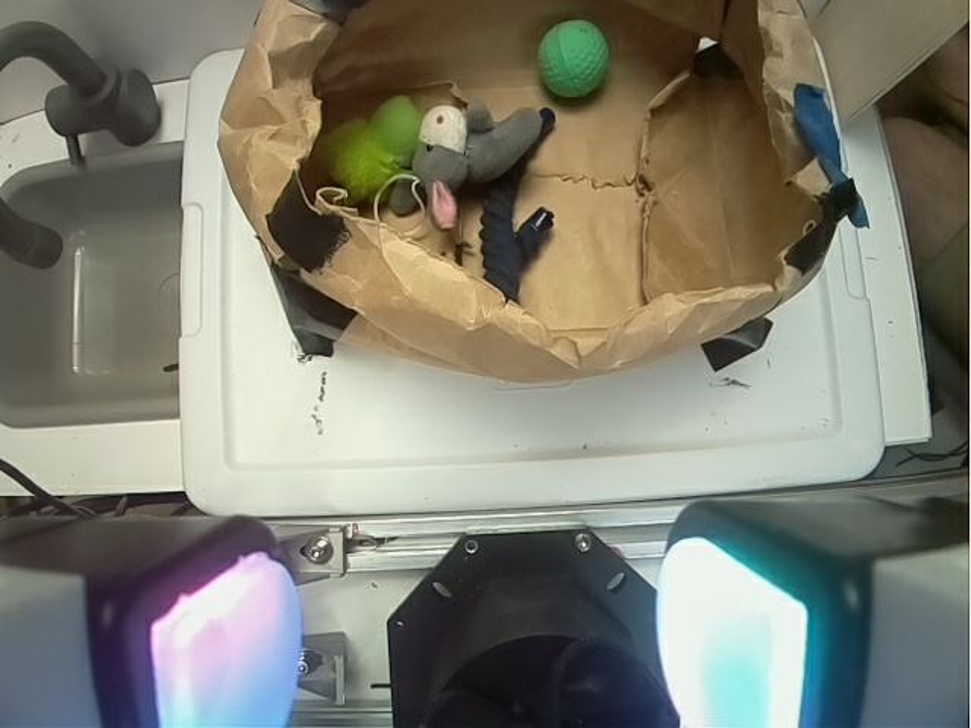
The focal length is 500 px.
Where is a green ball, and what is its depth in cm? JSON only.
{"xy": [574, 53], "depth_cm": 26.8}
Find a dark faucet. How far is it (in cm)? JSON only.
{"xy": [102, 99], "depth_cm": 29.2}
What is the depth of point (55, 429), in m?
0.304
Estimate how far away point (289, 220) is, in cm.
17.6
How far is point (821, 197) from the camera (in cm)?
16.9
